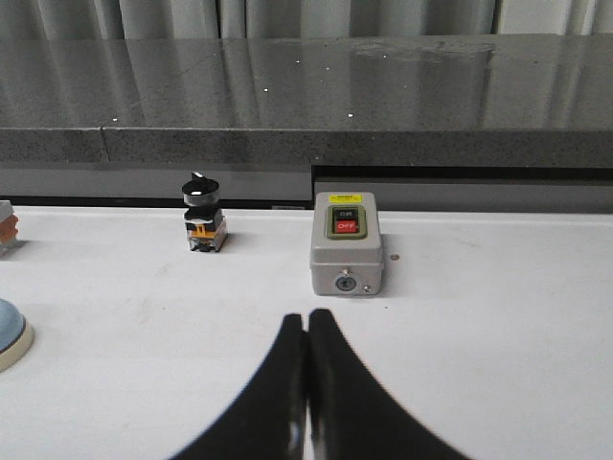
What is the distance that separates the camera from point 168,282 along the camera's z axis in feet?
1.369

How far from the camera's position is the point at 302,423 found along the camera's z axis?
7.1 centimetres

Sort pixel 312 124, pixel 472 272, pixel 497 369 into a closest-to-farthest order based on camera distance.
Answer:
pixel 497 369 < pixel 472 272 < pixel 312 124

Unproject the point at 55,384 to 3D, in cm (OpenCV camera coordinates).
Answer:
(-17.3, 11.2, 32.1)

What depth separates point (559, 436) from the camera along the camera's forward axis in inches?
10.62

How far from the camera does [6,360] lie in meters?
0.332

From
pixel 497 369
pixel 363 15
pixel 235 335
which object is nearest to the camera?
pixel 497 369

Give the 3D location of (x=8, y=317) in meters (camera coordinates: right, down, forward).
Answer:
(-0.218, 0.071, 0.342)

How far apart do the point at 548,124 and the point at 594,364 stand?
244 mm

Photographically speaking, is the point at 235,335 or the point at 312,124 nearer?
the point at 235,335

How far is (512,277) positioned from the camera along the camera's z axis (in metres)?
0.402

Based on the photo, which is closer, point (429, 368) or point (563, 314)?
point (429, 368)

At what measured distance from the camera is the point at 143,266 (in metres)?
0.440

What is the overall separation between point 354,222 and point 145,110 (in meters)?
0.312

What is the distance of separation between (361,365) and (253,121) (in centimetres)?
44.4

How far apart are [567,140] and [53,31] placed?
1110 millimetres

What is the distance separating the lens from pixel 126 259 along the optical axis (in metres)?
0.452

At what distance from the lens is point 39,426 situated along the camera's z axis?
0.955 ft

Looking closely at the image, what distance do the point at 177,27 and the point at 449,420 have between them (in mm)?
1026

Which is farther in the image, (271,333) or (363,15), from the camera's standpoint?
(363,15)

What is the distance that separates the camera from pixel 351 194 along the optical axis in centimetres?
44.6

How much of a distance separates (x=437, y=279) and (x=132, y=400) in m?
0.253

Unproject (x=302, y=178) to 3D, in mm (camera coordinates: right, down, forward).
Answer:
(-9, -45, 511)
